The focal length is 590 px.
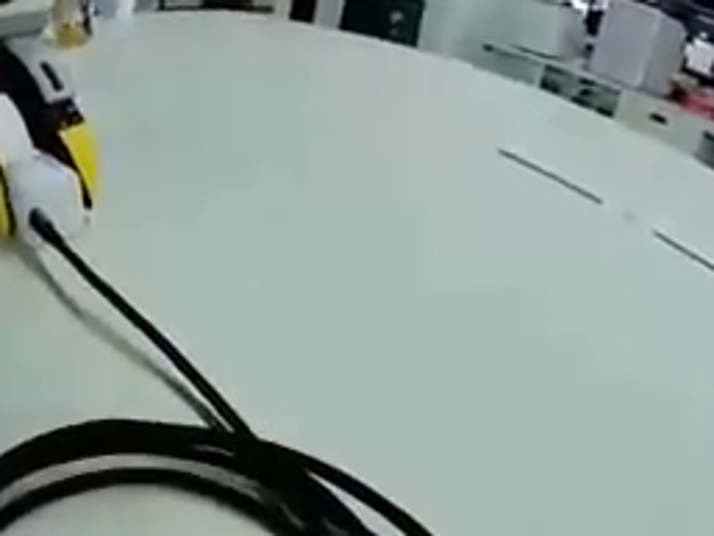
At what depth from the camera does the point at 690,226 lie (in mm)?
517

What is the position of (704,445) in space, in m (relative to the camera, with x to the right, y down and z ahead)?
(0.151, 0.068, 0.213)

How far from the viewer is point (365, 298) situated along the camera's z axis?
0.874 feet

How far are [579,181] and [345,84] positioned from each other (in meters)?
0.356

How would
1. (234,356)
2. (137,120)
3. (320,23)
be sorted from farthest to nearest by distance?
1. (320,23)
2. (137,120)
3. (234,356)

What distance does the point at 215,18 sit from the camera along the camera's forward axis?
1574 millimetres

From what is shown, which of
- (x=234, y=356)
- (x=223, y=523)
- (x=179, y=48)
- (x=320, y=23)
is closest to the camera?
(x=223, y=523)

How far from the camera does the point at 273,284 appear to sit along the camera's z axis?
0.867ft

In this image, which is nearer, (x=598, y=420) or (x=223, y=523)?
(x=223, y=523)

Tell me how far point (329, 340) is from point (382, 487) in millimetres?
77

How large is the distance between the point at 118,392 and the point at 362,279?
13.2 cm

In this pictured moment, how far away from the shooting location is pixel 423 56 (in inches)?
50.88

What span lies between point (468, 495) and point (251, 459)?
0.224 ft

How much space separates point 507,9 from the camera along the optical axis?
3120 millimetres

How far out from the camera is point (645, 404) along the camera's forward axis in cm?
23.1

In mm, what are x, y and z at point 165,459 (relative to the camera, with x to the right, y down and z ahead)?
(-58, 55, 162)

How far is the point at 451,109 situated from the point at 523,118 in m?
0.135

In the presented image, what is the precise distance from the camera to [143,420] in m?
0.162

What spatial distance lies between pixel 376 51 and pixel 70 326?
113.0 centimetres

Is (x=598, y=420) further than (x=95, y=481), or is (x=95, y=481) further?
(x=598, y=420)

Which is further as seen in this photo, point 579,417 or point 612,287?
point 612,287

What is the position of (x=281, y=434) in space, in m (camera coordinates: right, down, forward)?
(-0.024, 0.053, 0.182)

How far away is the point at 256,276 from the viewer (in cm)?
26.9
